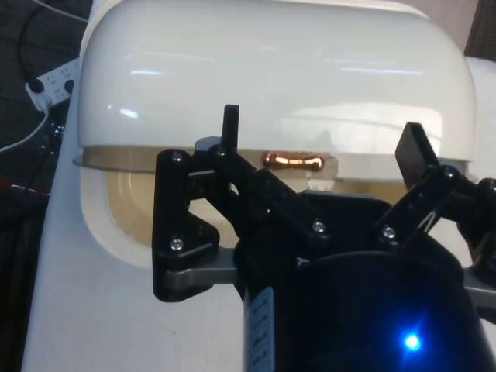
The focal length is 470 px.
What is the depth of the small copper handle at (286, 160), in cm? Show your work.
Physical span ≈ 4.4 cm
Endpoints: (262, 160), (324, 162)
Span in pixels = √((324 − 262)² + (162 − 160)²) = 62 px
Distance from the camera = focal length × physical span / span in pixels = 470 × 4.4 / 62 = 33.4 cm
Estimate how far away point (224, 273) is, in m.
0.154
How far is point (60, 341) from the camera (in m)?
0.605
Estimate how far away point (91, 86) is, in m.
0.340
